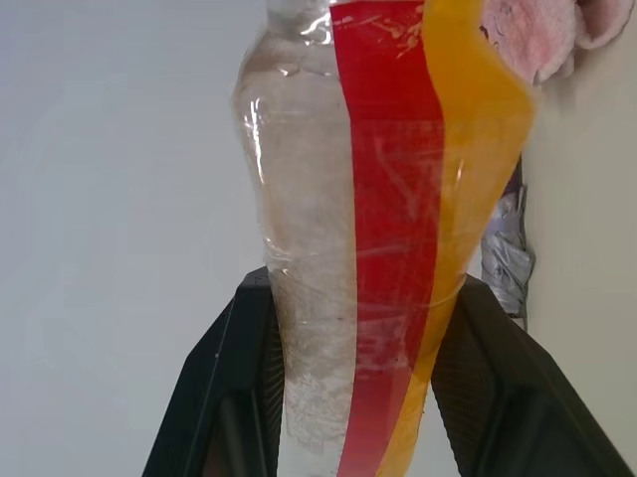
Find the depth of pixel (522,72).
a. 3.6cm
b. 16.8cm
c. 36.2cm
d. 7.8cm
c
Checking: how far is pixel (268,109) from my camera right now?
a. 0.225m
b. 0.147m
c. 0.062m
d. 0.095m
c
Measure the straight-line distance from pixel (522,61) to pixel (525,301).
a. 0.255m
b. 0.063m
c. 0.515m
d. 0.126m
a
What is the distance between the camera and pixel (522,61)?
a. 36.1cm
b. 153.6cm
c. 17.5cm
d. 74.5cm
a
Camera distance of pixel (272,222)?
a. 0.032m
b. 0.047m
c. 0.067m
c
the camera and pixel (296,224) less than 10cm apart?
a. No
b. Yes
b
